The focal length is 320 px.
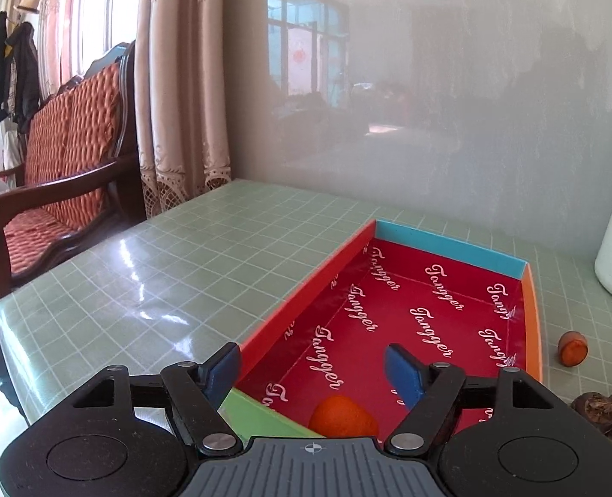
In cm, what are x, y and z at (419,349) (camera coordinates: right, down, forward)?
(9.2, 8.1, 23.8)

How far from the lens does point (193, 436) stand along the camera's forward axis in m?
0.058

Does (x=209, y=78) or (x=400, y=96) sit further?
(x=209, y=78)

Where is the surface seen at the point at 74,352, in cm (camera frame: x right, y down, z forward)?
(-20.8, 8.8, 22.1)

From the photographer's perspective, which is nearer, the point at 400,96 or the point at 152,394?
the point at 152,394

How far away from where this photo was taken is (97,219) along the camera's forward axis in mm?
698

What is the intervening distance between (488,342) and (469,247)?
0.306 ft

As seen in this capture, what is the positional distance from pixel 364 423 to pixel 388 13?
56.6 cm

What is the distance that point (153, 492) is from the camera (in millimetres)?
39

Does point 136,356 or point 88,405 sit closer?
point 88,405

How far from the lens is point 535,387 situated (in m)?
0.071

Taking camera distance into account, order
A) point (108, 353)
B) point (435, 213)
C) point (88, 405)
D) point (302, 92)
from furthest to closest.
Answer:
point (302, 92), point (435, 213), point (108, 353), point (88, 405)

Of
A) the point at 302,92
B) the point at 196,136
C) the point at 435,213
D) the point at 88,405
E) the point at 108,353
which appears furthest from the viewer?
the point at 196,136

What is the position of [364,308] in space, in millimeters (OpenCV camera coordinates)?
(53, 55, 286)

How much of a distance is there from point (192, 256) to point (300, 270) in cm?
13.5

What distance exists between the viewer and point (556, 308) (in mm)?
276

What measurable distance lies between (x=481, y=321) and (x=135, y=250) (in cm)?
41.3

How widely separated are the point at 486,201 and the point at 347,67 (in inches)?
12.86

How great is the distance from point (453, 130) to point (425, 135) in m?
0.048

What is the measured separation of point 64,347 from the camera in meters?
0.224

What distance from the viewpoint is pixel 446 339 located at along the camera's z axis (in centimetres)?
24.7

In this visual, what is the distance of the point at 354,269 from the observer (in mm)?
299

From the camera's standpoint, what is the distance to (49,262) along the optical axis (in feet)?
1.882
